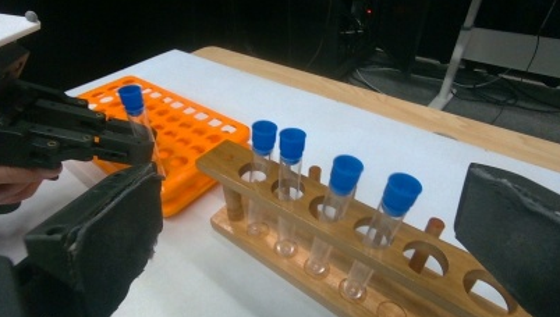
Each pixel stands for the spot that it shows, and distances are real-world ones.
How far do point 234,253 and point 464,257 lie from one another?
0.175 metres

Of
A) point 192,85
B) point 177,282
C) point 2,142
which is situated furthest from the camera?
point 192,85

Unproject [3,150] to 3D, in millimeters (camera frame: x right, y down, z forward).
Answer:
(-186, -5, 201)

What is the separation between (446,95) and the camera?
157.7cm

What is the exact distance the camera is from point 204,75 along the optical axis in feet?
1.783

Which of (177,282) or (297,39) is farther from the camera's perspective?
(297,39)

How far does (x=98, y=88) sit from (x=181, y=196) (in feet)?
0.795

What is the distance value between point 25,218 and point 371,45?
2.111m

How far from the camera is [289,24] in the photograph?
1.535 meters

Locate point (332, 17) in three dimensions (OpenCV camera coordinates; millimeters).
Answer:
(259, -702, 1495)

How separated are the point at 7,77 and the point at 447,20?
2191 millimetres

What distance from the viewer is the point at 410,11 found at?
5.127 ft

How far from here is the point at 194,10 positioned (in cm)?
145.2

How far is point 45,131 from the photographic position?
0.212 metres

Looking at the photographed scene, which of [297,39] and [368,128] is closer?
[368,128]

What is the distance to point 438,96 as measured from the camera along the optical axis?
5.257 feet

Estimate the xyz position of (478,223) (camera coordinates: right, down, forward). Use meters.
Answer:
(0.050, 0.016, 0.076)

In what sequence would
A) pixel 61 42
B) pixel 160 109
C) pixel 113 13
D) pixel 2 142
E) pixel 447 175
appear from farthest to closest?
pixel 113 13
pixel 61 42
pixel 160 109
pixel 447 175
pixel 2 142

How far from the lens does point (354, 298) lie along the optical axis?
21.5 cm

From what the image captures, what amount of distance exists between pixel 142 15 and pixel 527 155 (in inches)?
53.08

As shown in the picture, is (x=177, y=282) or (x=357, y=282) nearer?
(x=357, y=282)

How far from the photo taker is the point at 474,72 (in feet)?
6.102

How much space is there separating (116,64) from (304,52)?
90.3 cm
